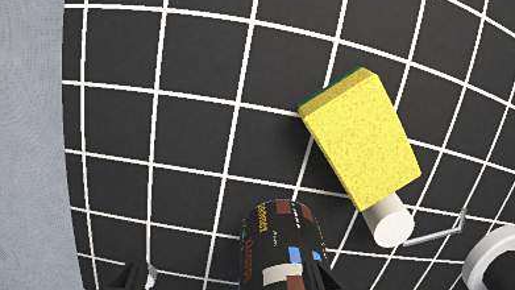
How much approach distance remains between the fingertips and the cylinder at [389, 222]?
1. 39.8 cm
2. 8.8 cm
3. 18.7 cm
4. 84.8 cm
2.
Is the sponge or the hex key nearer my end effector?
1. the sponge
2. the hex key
1.
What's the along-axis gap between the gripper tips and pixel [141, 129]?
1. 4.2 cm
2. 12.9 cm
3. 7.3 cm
2.
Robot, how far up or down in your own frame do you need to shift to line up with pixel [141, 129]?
up: 0.9 cm
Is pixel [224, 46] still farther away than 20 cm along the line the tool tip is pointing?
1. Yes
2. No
2.
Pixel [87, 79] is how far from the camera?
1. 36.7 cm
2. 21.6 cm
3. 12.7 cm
2.
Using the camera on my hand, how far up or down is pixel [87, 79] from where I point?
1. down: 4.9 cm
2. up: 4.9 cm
2.
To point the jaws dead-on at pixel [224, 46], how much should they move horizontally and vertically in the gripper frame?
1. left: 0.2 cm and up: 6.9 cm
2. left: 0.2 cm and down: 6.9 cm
1.
